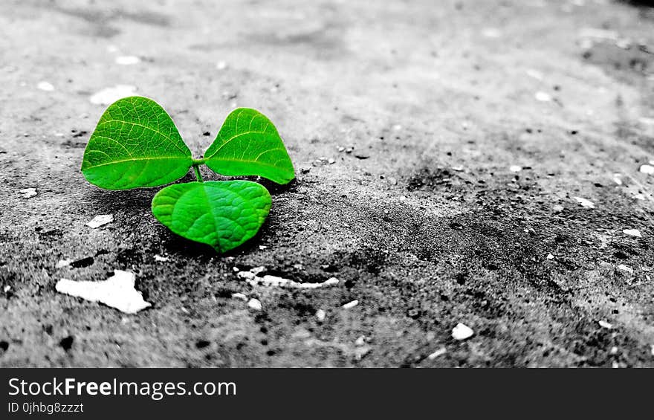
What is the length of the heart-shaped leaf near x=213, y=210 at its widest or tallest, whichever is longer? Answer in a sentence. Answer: It's 0.033 metres long.
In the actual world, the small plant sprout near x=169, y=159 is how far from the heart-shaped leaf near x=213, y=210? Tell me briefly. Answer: Around 0.028 metres.
